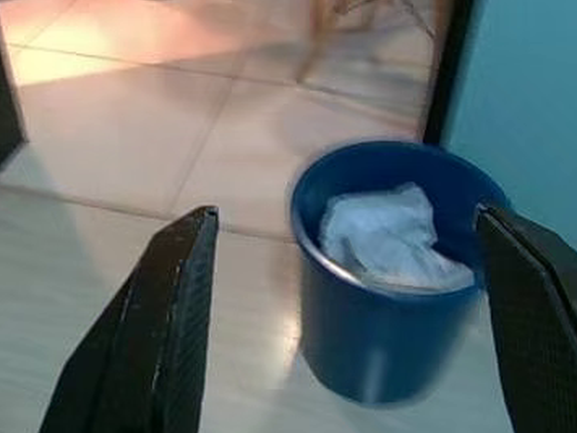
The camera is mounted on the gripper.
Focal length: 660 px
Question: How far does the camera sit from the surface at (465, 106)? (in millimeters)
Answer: 879

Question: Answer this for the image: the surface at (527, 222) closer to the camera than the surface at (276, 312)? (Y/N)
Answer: Y

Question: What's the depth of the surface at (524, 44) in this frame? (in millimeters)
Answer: 797

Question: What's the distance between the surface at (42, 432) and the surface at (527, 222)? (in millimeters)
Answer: 72

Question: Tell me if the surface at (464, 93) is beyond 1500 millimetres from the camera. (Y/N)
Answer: N

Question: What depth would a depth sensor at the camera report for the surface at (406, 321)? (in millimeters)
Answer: 769

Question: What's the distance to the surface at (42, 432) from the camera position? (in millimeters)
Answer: 71

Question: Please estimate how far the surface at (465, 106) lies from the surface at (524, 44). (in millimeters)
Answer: 117

